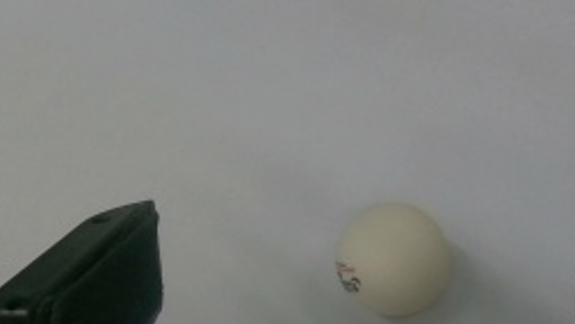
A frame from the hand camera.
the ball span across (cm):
3.9
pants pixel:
Not in the image
